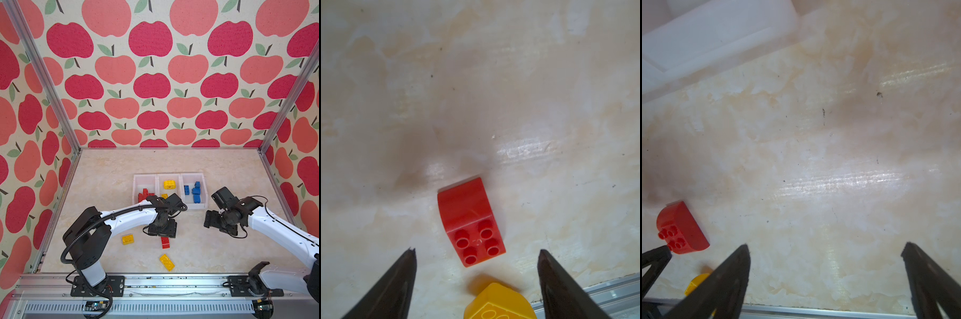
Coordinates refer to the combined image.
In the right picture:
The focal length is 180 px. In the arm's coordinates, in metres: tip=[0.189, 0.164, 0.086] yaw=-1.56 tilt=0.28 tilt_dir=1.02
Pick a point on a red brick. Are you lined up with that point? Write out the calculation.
Red brick: pixel (681, 232)
Where the gripper would land: (843, 184)
Offset right in the picture ≈ -0.182 m
Offset up in the picture ≈ -0.069 m
Picture right, in the arm's axes = (cos(yaw), sin(yaw)) = (cos(-1.56), sin(-1.56)) = (0.011, -1.000)
Picture up, in the arm's axes = (-sin(yaw), cos(yaw)) = (1.000, 0.011)
Move = offset right * picture right + offset up * picture up = -0.182 * (0.011, -1.000) + (-0.069) * (1.000, 0.011) = (-0.071, 0.181) m
New position = tip + move = (0.189, 0.164) + (-0.071, 0.181) = (0.118, 0.345) m
Distance to move = sqrt((-0.071)^2 + 0.181^2) = 0.194 m
Lined up (within 0.02 m)? 0.194 >= 0.02, so no
